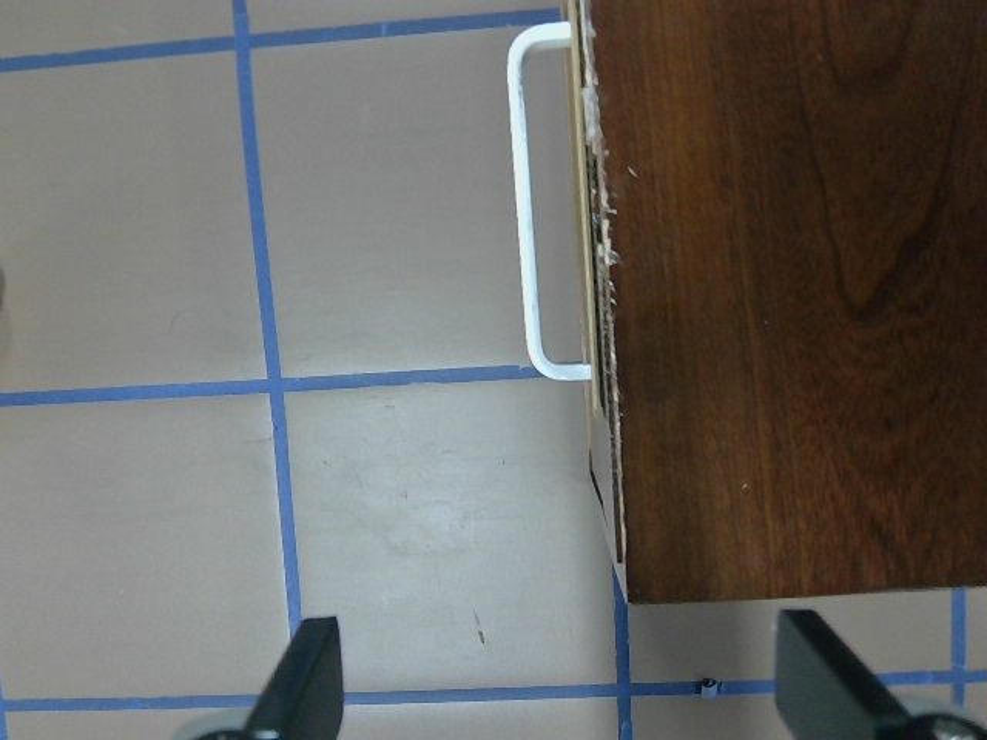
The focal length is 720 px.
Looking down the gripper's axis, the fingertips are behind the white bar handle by 0.198 m.
